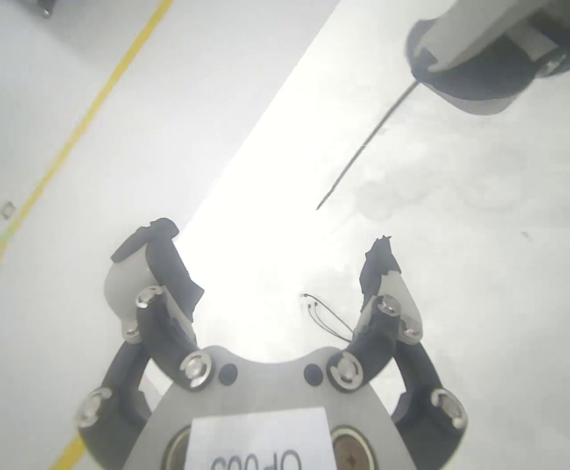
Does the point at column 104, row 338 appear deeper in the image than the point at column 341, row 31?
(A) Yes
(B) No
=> A
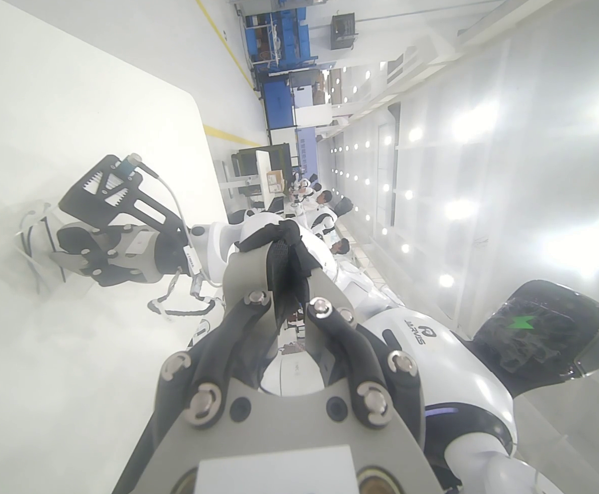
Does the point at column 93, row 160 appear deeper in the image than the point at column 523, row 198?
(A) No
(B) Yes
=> A
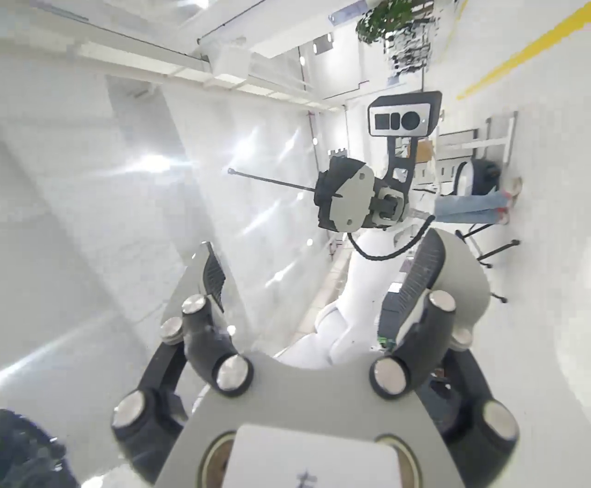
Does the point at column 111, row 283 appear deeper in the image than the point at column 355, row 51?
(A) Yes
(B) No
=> B
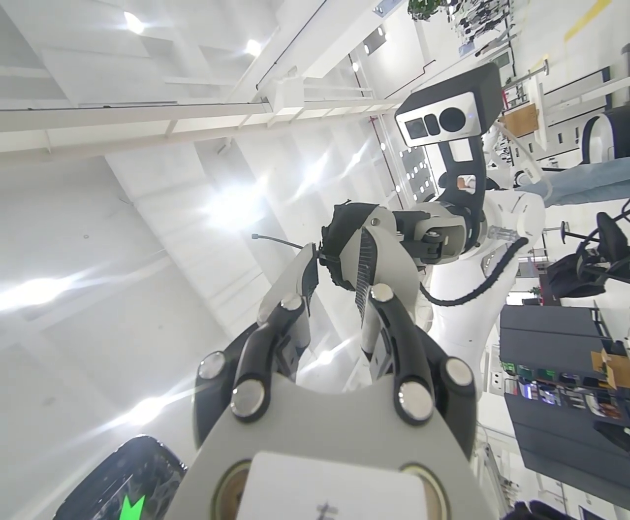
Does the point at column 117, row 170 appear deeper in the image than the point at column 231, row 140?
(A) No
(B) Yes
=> A
